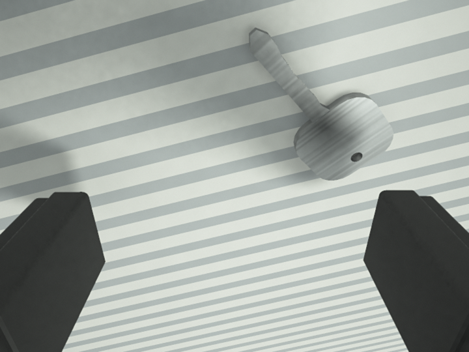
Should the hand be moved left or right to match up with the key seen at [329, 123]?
right
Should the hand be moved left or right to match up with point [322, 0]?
right
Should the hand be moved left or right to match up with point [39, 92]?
left
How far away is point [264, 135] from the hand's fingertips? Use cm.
My estimate: 3.1 centimeters.
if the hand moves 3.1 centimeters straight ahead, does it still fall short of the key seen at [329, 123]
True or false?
False
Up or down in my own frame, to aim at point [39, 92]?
Up from the camera's view.
